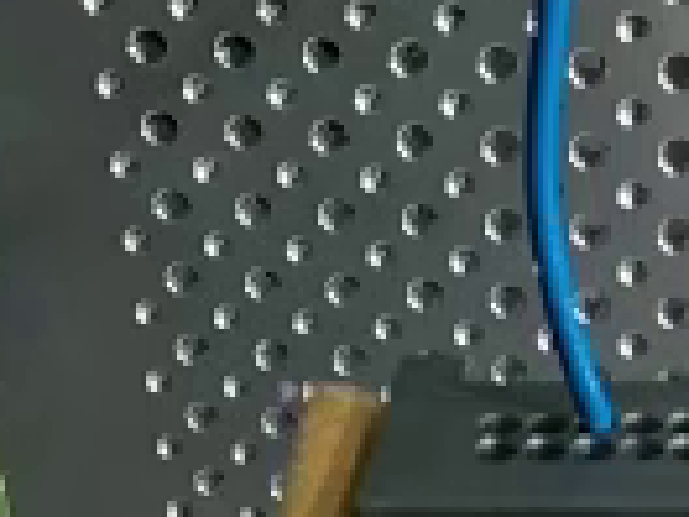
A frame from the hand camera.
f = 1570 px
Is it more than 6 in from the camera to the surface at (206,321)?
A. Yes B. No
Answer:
A.
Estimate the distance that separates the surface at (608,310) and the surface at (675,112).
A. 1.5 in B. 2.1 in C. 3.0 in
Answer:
B.
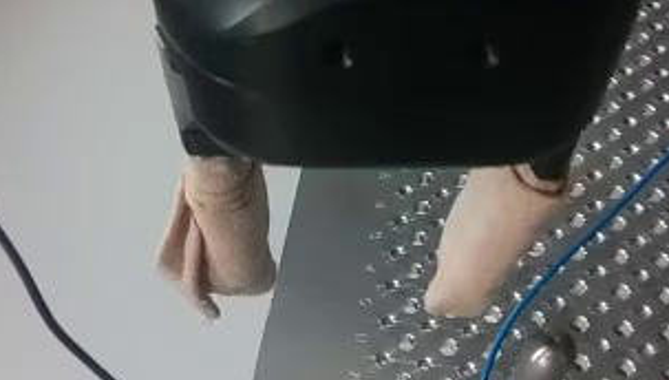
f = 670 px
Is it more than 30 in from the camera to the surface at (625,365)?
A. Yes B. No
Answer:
B.
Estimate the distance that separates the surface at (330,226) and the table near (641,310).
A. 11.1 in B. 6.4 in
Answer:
B.
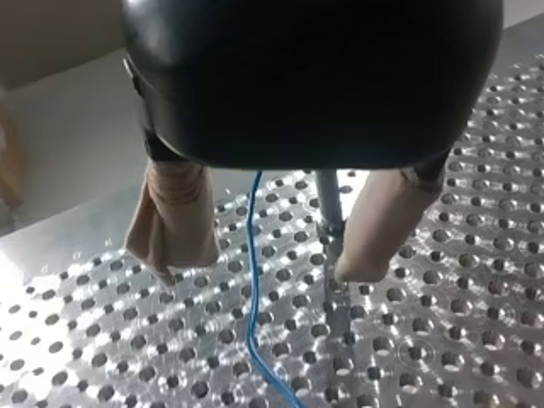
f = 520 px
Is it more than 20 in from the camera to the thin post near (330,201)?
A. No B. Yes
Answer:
A.
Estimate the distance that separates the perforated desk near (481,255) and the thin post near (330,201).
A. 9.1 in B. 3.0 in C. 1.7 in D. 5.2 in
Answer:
B.
